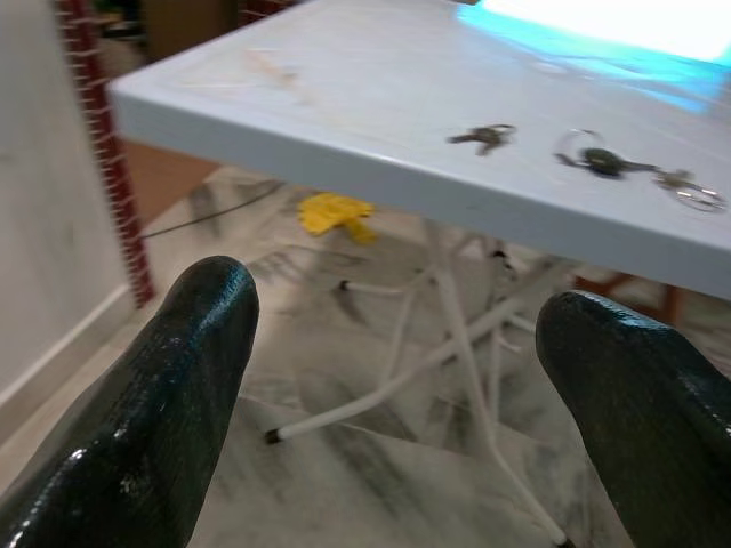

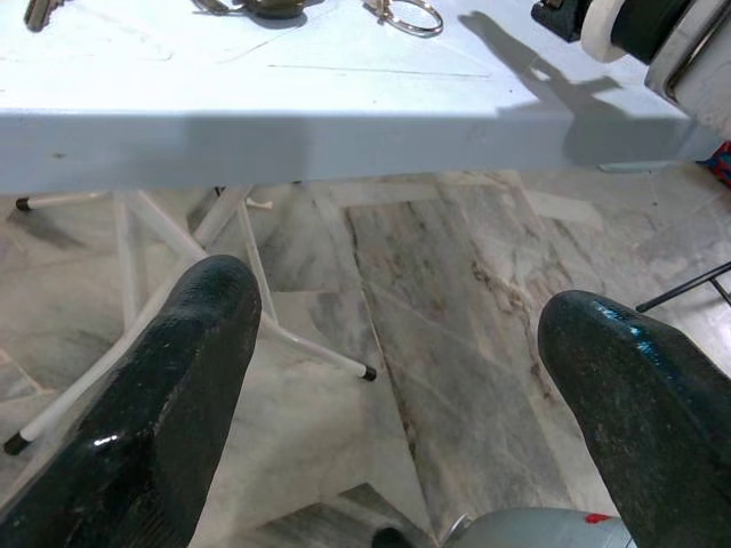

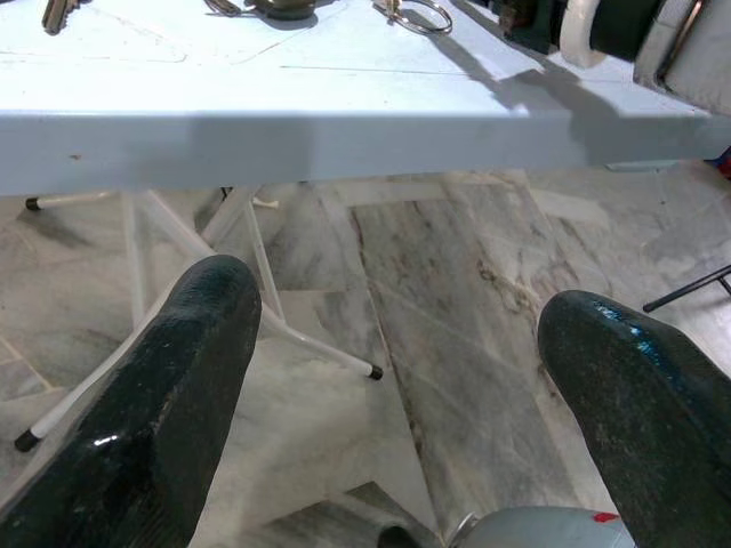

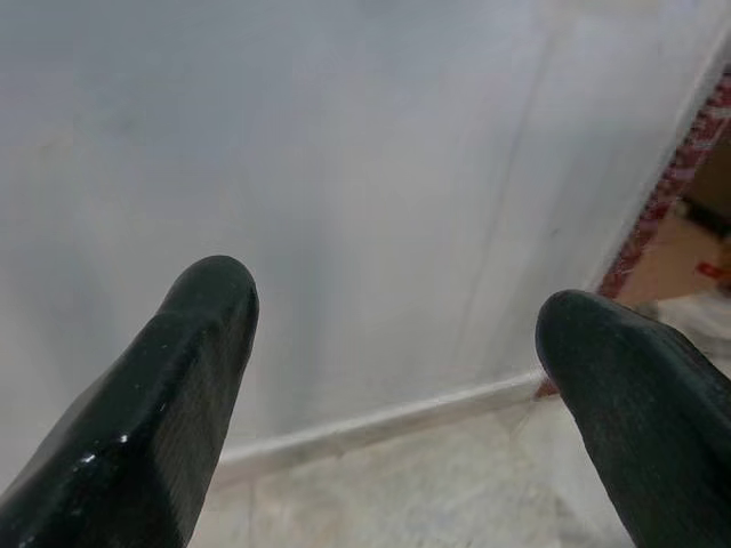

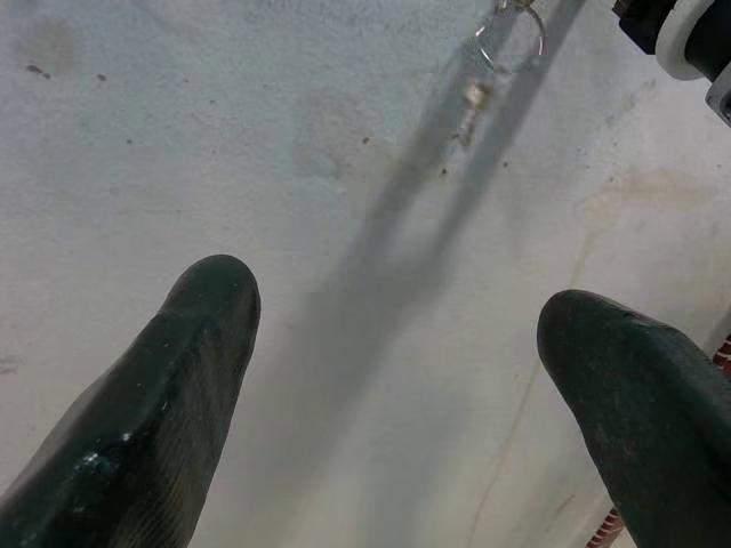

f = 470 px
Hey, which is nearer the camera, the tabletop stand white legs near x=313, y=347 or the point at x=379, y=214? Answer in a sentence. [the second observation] The nearer one is the tabletop stand white legs near x=313, y=347.
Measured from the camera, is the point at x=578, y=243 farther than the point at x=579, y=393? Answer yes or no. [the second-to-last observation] yes
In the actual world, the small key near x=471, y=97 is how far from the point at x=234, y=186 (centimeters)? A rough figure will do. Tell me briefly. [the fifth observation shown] 16 centimeters
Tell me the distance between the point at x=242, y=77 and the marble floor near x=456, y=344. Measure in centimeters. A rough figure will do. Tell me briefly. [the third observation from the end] Best guess: 90 centimeters.
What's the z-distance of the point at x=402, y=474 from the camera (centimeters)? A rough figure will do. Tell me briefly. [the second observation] Roughly 87 centimeters from the viewpoint.
